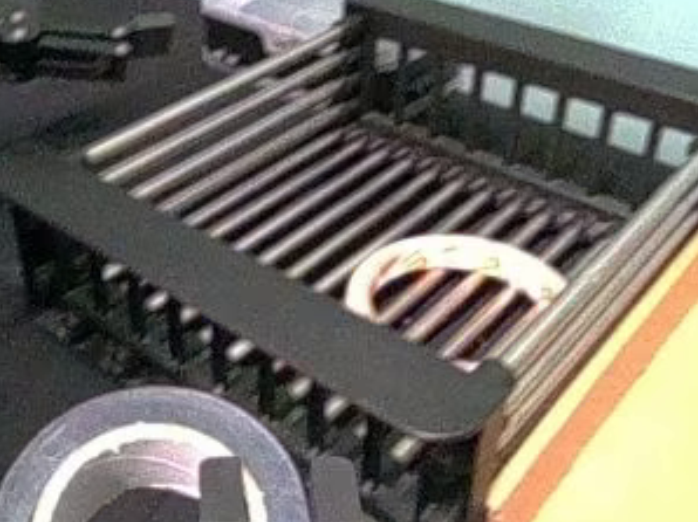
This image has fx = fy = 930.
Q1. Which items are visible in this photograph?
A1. The view shows a black rack with metal bars, a pale ring inside it, a roll of clear tape, and a yellow and orange surface.

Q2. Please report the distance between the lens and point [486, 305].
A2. Roughly 40.4 cm

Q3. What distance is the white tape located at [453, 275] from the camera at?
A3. Roughly 42.7 cm

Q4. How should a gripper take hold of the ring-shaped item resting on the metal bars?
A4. Grasp it gently by its rim.

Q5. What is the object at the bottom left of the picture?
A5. A roll of clear tape.

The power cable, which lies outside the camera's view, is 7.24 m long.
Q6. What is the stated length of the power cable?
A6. The power cable is stated to be 7.24 m long.

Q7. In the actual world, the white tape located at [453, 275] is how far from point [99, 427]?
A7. Roughly 26.3 cm

